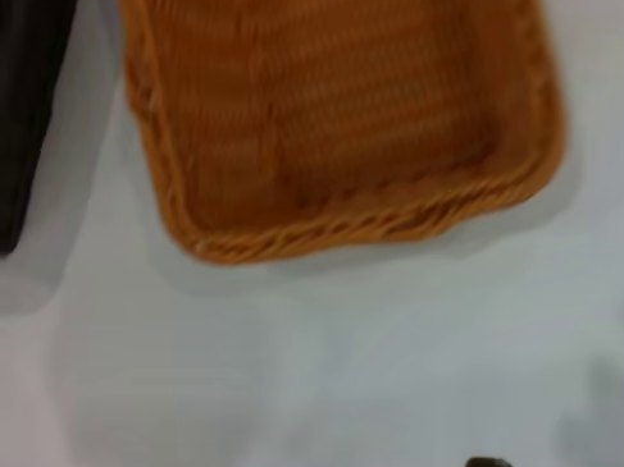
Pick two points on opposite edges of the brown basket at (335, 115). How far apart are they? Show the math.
Real span ≈ 20.7 cm
Edge pixels: (139, 126), (566, 126)
Span in pixels = 566 − 139 = 427 px
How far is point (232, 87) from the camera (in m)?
0.449
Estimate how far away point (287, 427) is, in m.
0.463
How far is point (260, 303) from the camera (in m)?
0.470
